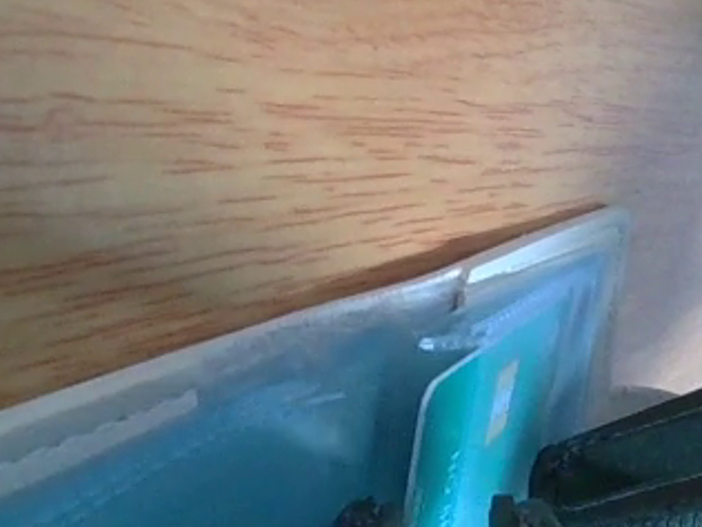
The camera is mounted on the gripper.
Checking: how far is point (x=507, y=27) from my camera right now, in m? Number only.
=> 0.109
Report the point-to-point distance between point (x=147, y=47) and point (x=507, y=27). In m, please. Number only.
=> 0.055
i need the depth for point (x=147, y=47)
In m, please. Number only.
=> 0.070
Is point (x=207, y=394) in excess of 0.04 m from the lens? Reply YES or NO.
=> YES
